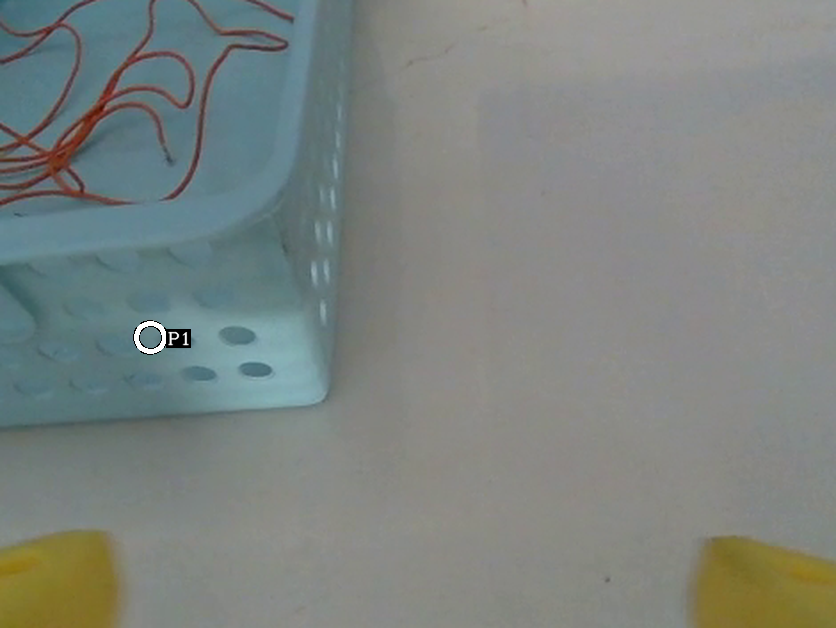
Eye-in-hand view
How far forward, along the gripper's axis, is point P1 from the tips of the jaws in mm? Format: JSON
{"answer_mm": 67}
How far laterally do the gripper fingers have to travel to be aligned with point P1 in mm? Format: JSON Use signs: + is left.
{"left_mm": 56}
